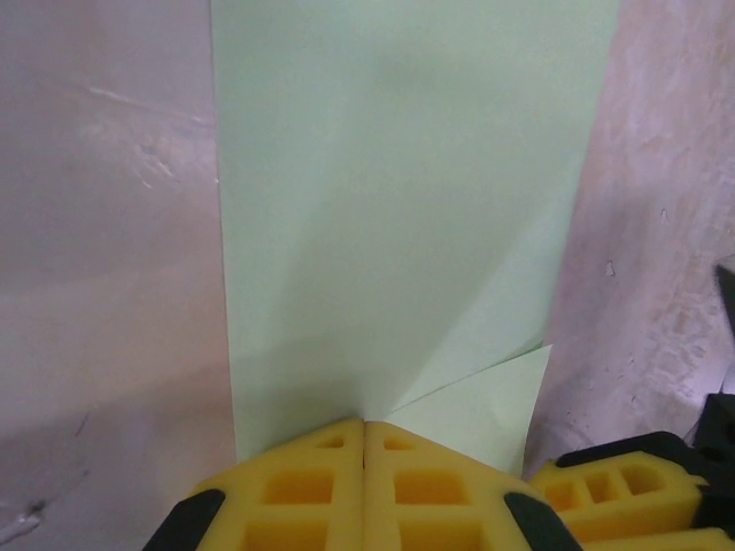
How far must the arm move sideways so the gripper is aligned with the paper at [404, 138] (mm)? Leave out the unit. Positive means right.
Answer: 7
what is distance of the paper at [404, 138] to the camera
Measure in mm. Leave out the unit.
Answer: 80
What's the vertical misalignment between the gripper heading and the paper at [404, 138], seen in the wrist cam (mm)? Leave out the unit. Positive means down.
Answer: -59
